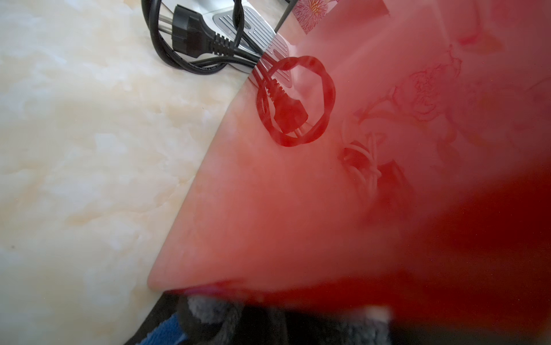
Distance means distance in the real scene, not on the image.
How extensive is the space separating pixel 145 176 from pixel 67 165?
43 mm

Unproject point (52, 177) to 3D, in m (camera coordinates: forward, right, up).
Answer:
(0.117, -0.134, -0.005)

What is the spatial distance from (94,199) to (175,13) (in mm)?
162

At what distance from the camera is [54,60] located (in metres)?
0.14

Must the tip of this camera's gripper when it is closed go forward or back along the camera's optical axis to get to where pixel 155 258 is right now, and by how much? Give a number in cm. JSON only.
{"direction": "forward", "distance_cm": 3.2}

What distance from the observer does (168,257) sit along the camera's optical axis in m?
0.13

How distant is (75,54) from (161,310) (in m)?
0.19

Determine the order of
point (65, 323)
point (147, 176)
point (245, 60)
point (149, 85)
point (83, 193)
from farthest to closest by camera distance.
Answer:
point (245, 60)
point (149, 85)
point (147, 176)
point (83, 193)
point (65, 323)

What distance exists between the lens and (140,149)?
14.9cm

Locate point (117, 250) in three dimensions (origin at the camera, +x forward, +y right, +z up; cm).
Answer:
(11.9, -9.6, -4.7)

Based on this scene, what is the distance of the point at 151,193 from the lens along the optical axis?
0.14 meters

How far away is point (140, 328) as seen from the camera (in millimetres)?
109

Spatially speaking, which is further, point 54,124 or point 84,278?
point 54,124

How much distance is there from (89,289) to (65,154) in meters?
0.08

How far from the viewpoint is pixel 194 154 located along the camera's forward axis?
0.17 meters

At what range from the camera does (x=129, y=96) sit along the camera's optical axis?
0.16 metres

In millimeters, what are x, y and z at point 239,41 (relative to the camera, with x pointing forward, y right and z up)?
(228, -39, 140)

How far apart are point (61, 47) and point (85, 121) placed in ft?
0.22

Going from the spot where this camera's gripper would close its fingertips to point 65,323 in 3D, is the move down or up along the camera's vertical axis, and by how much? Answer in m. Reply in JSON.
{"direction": "down", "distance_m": 0.023}

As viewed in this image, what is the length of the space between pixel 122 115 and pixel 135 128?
0.046 ft

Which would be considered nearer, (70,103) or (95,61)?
(70,103)

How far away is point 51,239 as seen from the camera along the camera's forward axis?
0.11 metres

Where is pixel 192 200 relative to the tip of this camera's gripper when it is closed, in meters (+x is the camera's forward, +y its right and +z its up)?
(0.059, -0.065, 0.027)

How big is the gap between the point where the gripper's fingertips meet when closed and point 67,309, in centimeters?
10.8

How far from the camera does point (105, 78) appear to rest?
6.20 inches

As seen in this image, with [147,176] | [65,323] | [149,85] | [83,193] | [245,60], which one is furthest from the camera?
[245,60]

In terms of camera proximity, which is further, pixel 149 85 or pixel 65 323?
pixel 149 85
